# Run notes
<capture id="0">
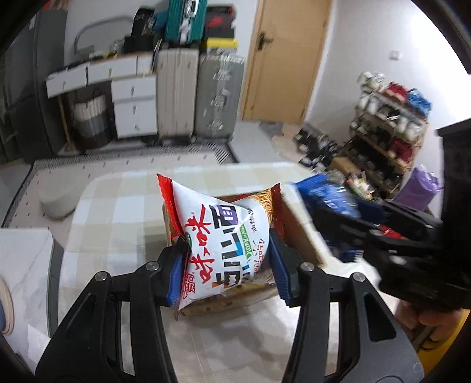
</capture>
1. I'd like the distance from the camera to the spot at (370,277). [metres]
0.352
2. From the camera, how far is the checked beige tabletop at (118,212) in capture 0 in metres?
0.400
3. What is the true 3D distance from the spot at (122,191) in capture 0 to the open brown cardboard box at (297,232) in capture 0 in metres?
0.466
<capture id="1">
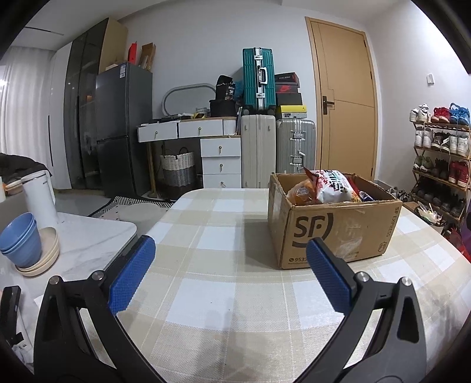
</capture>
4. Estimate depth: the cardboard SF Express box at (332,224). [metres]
0.207
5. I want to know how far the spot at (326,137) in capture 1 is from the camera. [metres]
2.071
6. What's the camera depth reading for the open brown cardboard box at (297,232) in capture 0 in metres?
0.332
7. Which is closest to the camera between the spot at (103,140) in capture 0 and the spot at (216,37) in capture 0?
spot at (216,37) in capture 0
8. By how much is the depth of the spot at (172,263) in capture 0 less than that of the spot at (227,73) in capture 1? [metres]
1.732
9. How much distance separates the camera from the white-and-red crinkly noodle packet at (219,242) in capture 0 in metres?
0.096
